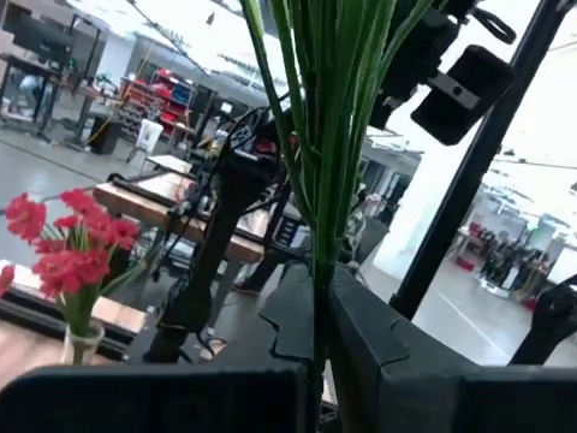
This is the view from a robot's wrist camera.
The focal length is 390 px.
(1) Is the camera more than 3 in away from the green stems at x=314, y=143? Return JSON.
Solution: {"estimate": true}
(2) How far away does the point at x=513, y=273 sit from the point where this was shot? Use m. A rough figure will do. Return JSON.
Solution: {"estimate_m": 4.88}
